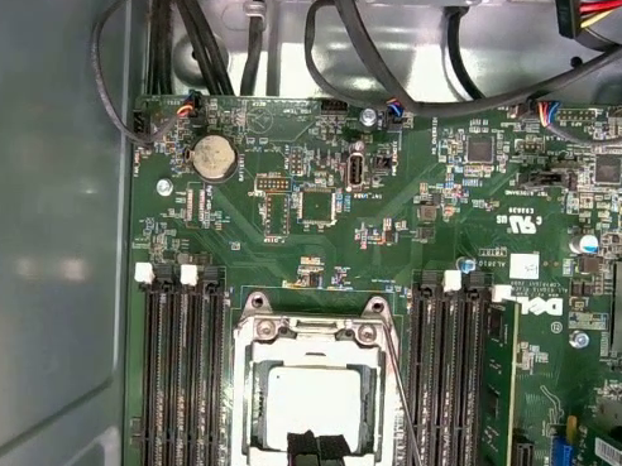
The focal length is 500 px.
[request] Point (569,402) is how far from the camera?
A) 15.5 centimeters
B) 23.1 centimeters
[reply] B) 23.1 centimeters
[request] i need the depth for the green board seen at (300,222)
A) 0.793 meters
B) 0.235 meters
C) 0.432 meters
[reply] B) 0.235 meters
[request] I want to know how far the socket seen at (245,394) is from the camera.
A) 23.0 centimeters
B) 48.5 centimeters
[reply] A) 23.0 centimeters
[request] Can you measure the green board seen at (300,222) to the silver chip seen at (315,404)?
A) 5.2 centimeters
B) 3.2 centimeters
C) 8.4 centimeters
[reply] C) 8.4 centimeters
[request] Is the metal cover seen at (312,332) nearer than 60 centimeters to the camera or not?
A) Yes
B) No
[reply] A) Yes
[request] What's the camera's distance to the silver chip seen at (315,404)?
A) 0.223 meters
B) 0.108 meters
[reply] A) 0.223 meters
